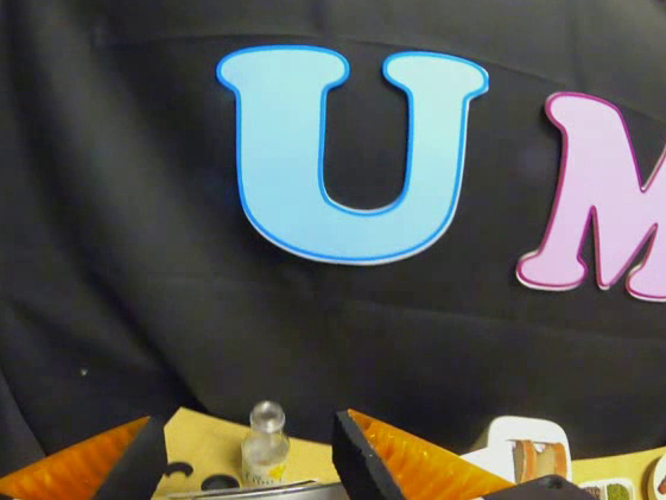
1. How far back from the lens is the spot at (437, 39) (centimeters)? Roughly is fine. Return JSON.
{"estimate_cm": 40}
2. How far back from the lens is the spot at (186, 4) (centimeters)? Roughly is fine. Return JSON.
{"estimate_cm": 39}
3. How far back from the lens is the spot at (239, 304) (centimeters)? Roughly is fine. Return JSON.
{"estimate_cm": 50}
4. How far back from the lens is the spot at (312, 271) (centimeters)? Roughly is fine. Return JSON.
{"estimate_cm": 49}
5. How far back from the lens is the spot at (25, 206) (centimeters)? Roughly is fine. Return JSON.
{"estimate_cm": 47}
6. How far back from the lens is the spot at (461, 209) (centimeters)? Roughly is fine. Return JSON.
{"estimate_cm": 46}
